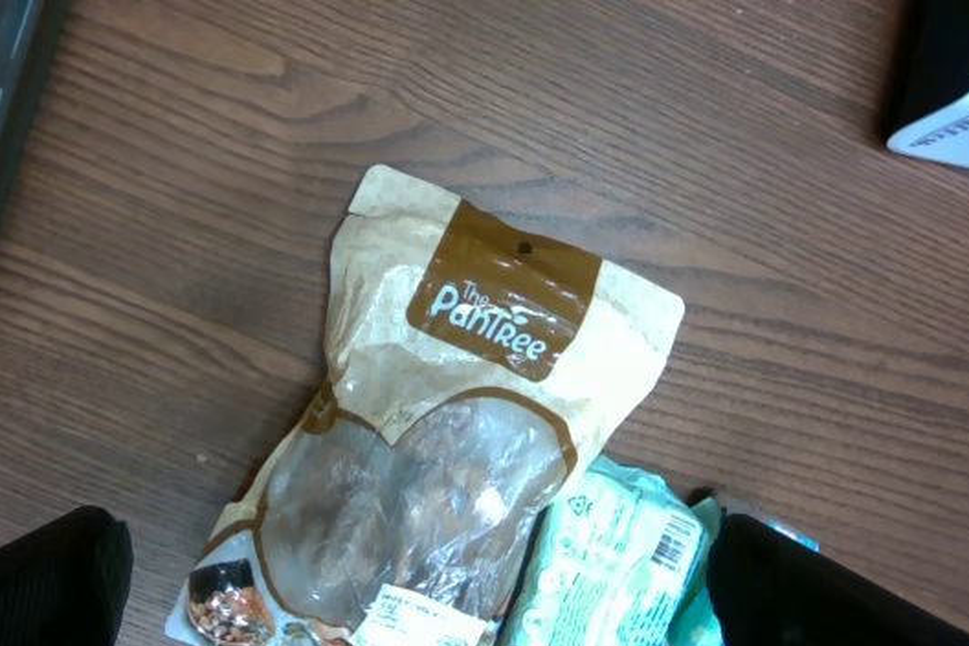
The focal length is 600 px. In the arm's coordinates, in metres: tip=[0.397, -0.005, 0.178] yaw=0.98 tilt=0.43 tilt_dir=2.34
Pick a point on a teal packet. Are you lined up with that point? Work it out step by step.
Teal packet: pixel (619, 542)
Spot straight below the gripper: (374, 402)
Offset right in the image ≈ 0.112 m
Offset up in the image ≈ -0.068 m
Image right, in the arm's axes = (cos(yaw), sin(yaw)) = (cos(0.98), sin(0.98)) = (0.557, 0.830)
Image up, in the arm's axes = (-sin(yaw), cos(yaw)) = (-0.830, 0.557)
Move = offset right × image right + offset up × image up = 0.112 × (0.557, 0.830) + (-0.068) × (-0.830, 0.557) = (0.119, 0.055) m
Goal = tip + move = (0.397, -0.005) + (0.119, 0.055) = (0.516, 0.050) m
Length of the move = √(0.119² + 0.055²) = 0.131 m
Lined up (within 0.02 m)? 0.131 ≥ 0.02, so no
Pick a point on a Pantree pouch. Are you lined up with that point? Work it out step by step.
Pantree pouch: pixel (496, 338)
Spot straight below the gripper: (374, 402)
Offset right in the image ≈ 0.051 m
Offset up in the image ≈ 0.025 m
Image right, in the arm's axes = (cos(yaw), sin(yaw)) = (cos(0.98), sin(0.98)) = (0.557, 0.830)
Image up, in the arm's axes = (-sin(yaw), cos(yaw)) = (-0.830, 0.557)
Move = offset right × image right + offset up × image up = 0.051 × (0.557, 0.830) + 0.025 × (-0.830, 0.557) = (0.008, 0.056) m
Goal = tip + move = (0.397, -0.005) + (0.008, 0.056) = (0.405, 0.051) m
Length of the move = √(0.008² + 0.056²) = 0.057 m
Lined up (within 0.02 m)? 0.057 ≥ 0.02, so no
